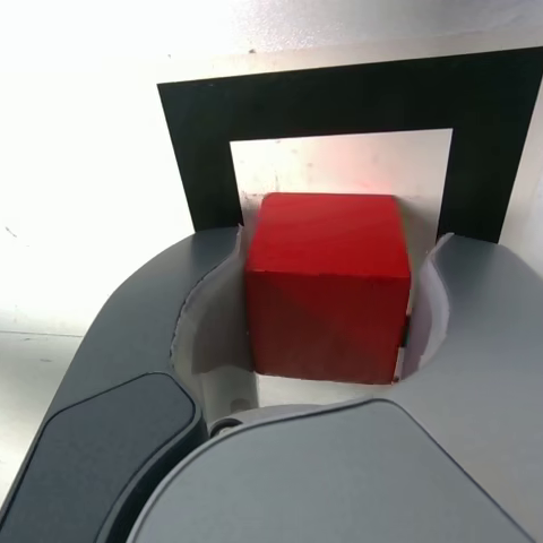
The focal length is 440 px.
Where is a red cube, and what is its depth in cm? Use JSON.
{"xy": [328, 284], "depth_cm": 10.8}
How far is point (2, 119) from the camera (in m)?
0.141
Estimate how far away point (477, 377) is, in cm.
6.4
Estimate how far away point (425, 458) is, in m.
0.054
